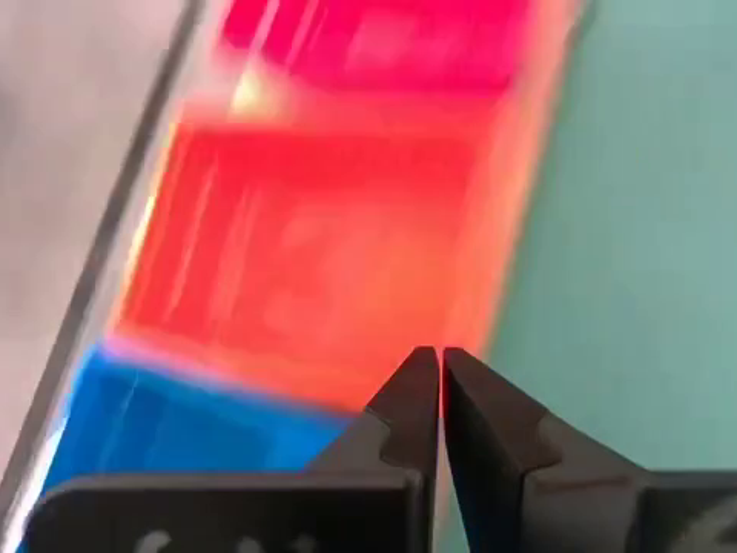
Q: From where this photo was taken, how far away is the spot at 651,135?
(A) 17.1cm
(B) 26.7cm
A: B
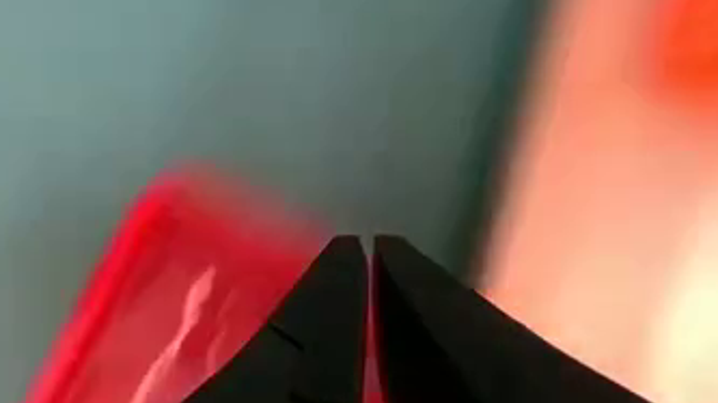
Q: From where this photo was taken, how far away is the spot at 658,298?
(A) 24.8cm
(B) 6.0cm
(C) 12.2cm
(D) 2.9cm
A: A
